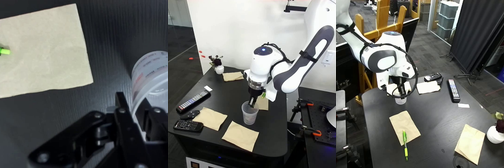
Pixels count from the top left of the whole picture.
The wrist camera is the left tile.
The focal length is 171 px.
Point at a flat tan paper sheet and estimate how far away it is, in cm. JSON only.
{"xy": [39, 57], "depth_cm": 23.3}
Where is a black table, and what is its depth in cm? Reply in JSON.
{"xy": [108, 35], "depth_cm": 21.5}
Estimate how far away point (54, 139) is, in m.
0.10
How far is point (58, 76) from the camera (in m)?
0.24
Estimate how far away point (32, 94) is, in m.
0.26
